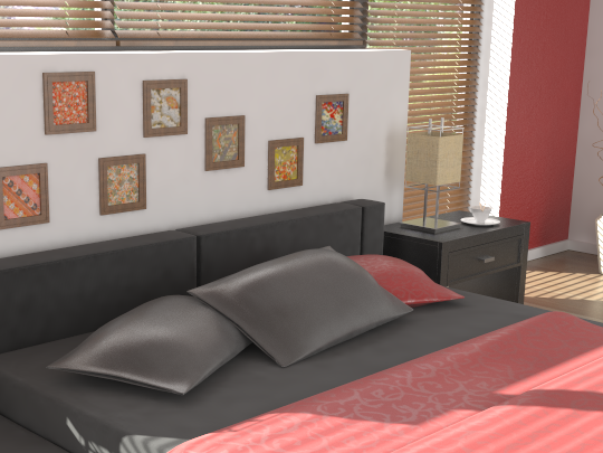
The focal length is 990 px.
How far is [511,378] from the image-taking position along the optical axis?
111 inches

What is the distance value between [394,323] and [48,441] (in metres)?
1.29

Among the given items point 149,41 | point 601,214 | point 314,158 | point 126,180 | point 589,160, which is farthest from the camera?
point 589,160

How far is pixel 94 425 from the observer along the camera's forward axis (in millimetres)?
2502

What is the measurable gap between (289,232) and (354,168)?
25.9 inches

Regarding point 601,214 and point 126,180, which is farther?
point 601,214

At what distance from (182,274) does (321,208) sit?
0.80 meters

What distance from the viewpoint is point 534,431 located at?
2.39 m

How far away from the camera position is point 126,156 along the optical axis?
11.4ft

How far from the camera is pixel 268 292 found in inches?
122

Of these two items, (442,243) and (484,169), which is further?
(484,169)

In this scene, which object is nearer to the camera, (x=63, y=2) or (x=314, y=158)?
(x=63, y=2)

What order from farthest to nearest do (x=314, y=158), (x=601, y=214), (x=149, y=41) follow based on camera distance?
(x=601, y=214)
(x=314, y=158)
(x=149, y=41)

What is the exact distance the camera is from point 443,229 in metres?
4.46

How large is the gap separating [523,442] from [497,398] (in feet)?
1.12

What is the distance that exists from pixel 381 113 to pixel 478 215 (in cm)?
66

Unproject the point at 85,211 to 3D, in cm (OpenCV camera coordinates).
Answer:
(-75, -5, 340)

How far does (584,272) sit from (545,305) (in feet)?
2.68

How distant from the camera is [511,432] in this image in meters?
2.38

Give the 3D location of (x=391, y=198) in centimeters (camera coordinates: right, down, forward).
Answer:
(42, -13, 465)

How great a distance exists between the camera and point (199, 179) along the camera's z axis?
3763 millimetres

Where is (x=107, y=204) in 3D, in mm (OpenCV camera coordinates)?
(-680, -78, 3453)

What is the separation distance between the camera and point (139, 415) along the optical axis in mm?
2536
